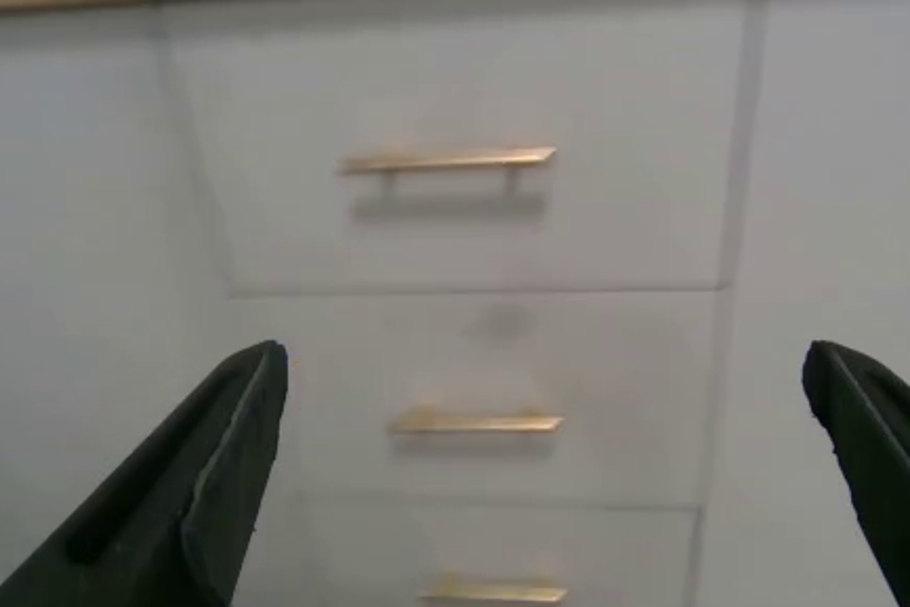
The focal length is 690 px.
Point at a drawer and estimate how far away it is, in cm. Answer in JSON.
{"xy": [326, 82], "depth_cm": 48.0}
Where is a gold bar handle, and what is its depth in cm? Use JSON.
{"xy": [528, 156], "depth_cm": 48.5}
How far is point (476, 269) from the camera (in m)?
0.548
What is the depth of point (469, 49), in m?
0.456
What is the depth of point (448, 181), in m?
0.512
